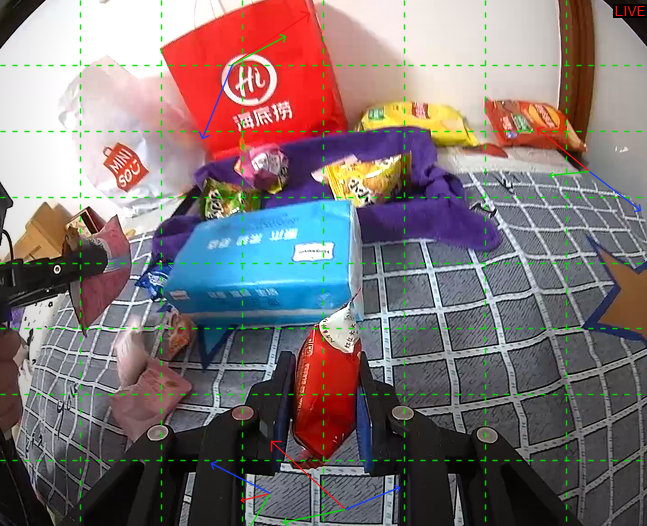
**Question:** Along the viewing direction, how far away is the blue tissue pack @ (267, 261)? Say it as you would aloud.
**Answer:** nineteen centimetres

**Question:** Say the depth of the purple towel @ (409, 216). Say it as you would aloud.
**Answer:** twenty-three centimetres

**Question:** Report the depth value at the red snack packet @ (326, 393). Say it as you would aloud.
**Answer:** nine centimetres

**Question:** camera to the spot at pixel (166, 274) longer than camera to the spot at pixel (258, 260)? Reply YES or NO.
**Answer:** YES

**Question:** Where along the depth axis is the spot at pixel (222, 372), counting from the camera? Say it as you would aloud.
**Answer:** twenty centimetres

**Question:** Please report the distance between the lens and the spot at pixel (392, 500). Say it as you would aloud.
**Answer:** eleven centimetres

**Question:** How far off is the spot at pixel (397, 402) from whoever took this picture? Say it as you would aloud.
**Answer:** eight centimetres

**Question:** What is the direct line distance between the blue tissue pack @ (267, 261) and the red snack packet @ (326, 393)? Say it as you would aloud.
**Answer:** twelve centimetres

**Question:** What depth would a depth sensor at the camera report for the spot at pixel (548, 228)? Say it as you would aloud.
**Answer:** twenty-two centimetres

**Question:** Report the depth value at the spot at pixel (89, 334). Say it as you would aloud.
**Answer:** twenty-six centimetres

